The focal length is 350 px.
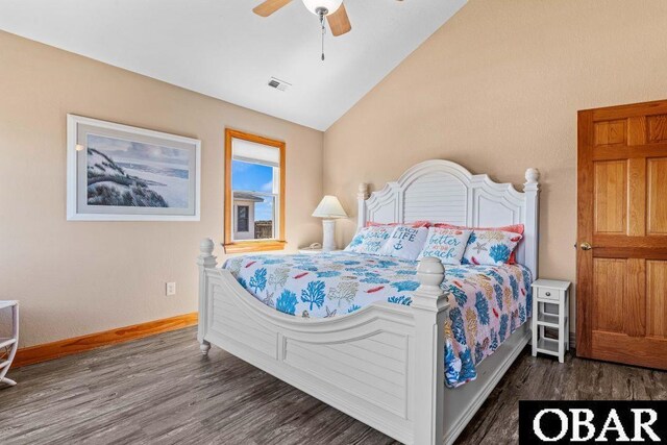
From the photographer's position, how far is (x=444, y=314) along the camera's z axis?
5.11 ft

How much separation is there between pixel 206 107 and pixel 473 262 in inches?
120

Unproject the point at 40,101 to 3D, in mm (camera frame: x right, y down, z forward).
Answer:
(-2256, -930, 2695)

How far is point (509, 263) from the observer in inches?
118

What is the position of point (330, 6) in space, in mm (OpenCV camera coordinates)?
(-16, -1298, 2109)

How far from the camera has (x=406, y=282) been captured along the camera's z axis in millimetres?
1956

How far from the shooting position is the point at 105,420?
1949 millimetres

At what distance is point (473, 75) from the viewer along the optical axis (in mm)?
3582

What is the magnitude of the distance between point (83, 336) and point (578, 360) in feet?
13.2

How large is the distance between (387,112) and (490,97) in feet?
3.98

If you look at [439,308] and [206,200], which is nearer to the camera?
[439,308]

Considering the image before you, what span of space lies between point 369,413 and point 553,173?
104 inches

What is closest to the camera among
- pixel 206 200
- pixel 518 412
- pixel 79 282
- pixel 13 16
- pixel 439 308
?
pixel 439 308

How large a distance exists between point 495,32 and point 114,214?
13.0 ft

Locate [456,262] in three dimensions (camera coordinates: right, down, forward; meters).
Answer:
(1.03, 0.33, 2.92)

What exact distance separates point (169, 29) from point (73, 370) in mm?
2731

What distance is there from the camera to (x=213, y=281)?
2.85 metres

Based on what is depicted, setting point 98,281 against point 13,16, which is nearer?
point 13,16

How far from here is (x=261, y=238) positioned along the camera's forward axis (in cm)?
436

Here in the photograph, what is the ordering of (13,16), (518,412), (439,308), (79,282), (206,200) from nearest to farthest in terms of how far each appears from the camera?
1. (439,308)
2. (518,412)
3. (13,16)
4. (79,282)
5. (206,200)

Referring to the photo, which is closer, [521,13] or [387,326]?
[387,326]

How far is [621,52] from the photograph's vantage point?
2.85 metres

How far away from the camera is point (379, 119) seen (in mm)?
4359
